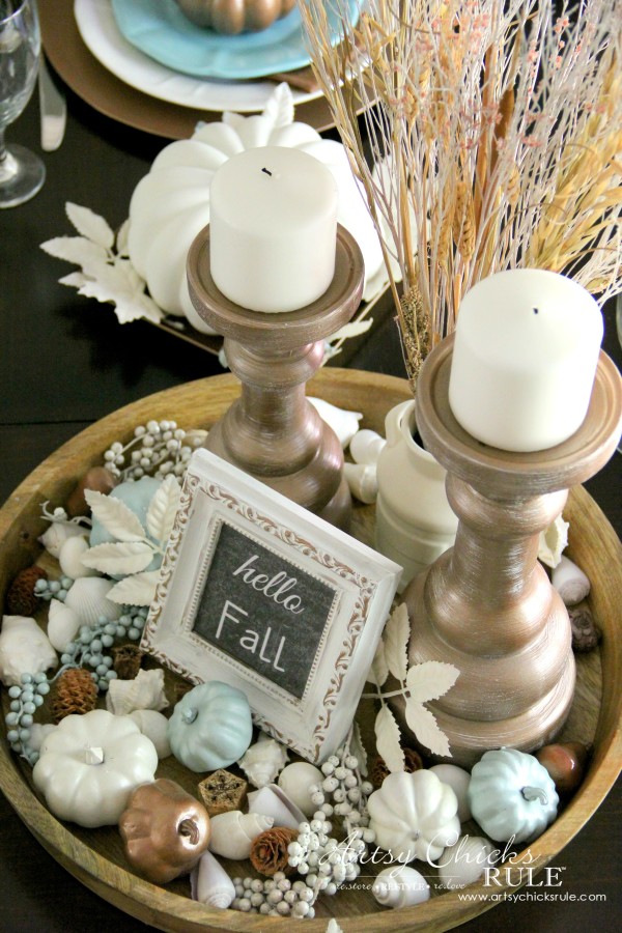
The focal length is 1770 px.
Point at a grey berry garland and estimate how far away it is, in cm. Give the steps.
Pixel: (318, 845)
Edge pixels: (271, 915), (362, 779)
Size in the image = sqrt((362 - 271)**2 + (915 - 779)**2) = 164 px
Physical size ~ 9.2 cm
Distance = focal length * physical size / size in the image = 1770 * 9.2 / 164 = 99.3 cm
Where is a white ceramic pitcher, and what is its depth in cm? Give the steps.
Pixel: (411, 498)
Edge pixels: (402, 402), (417, 572)
Size in the image = sqrt((417 - 402)**2 + (572 - 402)**2) = 171 px
Physical size ~ 10.3 cm
Distance = focal length * physical size / size in the image = 1770 * 10.3 / 171 = 106.6 cm
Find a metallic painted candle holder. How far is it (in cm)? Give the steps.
Pixel: (281, 382)
Edge pixels: (208, 228), (300, 504)
Size in the image = sqrt((300 - 208)**2 + (504 - 228)**2) = 291 px
Physical size ~ 17.1 cm
Distance = focal length * physical size / size in the image = 1770 * 17.1 / 291 = 104.0 cm
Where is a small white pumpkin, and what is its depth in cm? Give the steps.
Pixel: (188, 198)
Edge pixels: (128, 231), (347, 161)
Size in the image = sqrt((347 - 128)**2 + (231 - 161)**2) = 230 px
Physical size ~ 16.7 cm
Distance = focal length * physical size / size in the image = 1770 * 16.7 / 230 = 128.5 cm
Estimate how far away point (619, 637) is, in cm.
108.3
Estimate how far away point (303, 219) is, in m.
0.94
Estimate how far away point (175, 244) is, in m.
1.26
